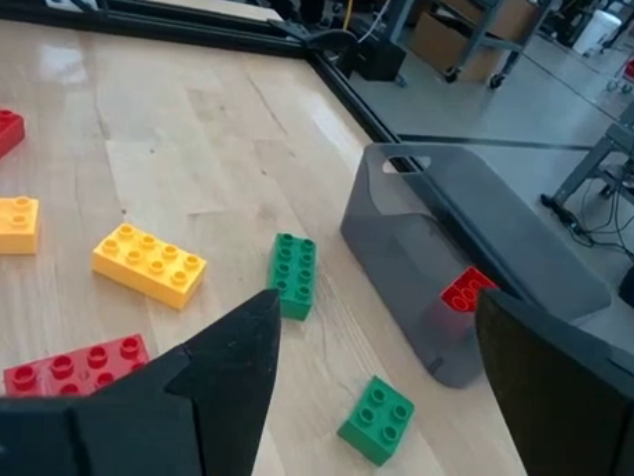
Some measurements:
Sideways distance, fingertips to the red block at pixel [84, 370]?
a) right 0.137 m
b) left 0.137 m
b
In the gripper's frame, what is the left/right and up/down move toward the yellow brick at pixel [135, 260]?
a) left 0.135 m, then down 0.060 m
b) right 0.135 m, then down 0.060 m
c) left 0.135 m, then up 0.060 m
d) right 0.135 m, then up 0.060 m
a
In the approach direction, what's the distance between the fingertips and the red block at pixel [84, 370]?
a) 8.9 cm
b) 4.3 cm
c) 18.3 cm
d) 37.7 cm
a
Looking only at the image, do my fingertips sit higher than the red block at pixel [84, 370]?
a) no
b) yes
b
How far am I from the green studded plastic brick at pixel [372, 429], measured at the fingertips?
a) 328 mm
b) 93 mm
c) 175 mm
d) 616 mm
c
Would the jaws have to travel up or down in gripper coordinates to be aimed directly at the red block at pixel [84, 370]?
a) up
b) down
b
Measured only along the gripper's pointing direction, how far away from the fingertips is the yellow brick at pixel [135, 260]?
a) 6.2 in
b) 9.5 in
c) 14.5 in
a
